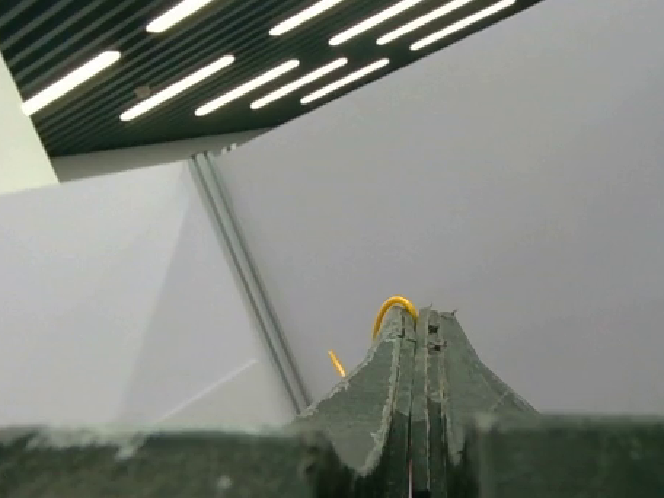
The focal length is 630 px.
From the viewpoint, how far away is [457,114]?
0.872m

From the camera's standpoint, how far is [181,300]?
998 mm

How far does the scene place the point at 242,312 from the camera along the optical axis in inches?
43.21

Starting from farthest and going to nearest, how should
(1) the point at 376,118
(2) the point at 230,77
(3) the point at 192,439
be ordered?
(2) the point at 230,77
(1) the point at 376,118
(3) the point at 192,439

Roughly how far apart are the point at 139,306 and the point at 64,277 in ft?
0.373

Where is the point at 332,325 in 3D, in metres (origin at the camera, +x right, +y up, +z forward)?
(0.005, -0.129, 1.084)

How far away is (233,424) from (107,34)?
93.13 inches

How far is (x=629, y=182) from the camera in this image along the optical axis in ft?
2.559

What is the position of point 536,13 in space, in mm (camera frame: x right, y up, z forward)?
(266, 307, 786)

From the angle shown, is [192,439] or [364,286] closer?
[192,439]

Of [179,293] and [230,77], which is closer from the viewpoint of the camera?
[179,293]

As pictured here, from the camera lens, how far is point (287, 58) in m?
3.798

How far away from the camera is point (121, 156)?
4102 mm

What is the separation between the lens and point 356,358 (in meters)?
1.082

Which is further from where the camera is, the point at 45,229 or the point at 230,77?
the point at 230,77

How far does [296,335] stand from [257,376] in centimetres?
9.5

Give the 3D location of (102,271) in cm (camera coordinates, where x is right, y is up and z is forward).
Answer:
(-30.0, -3.0, 89.9)

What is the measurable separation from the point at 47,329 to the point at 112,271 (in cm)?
12.1

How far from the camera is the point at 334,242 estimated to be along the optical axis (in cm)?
103.2

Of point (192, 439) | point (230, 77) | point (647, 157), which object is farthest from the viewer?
point (230, 77)

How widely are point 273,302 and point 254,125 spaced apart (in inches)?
136.17

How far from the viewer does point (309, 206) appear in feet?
3.395

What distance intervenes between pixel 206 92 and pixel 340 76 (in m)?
0.901
